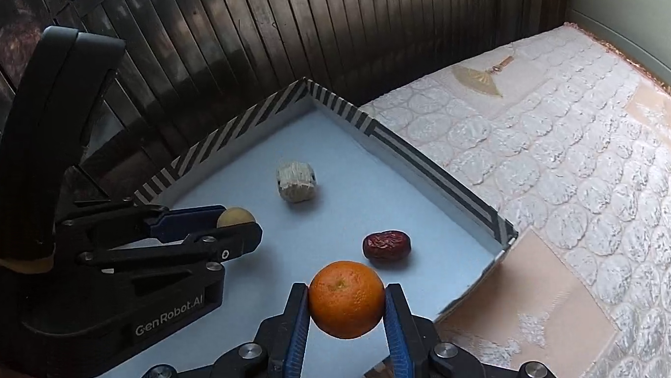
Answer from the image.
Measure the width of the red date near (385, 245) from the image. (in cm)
2 centimeters
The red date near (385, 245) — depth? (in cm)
17 centimeters
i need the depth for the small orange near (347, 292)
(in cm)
11 centimeters
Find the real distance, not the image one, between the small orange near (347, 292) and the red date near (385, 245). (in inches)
3 inches
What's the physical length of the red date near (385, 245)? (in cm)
3 centimeters
